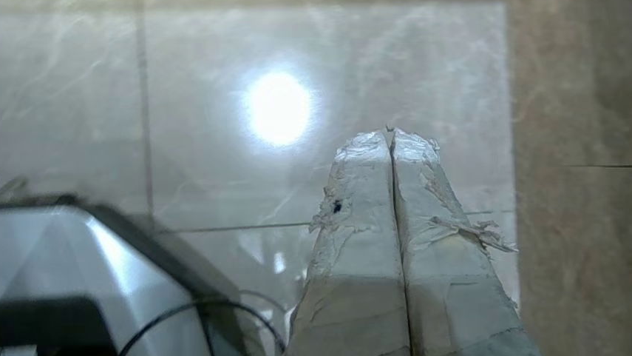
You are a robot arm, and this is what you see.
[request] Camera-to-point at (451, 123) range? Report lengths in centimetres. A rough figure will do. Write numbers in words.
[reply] Seventy centimetres.
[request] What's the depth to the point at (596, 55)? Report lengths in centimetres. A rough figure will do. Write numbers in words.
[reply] Fifty centimetres.
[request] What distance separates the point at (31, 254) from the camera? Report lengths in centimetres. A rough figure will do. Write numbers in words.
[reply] Forty-seven centimetres.
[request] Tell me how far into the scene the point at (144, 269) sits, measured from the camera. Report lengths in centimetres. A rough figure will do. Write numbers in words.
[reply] Fifty-one centimetres.
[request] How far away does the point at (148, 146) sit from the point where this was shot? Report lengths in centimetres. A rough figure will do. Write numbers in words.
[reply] Seventy-one centimetres.
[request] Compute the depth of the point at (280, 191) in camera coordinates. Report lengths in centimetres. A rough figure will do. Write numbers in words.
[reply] Seventy-two centimetres.
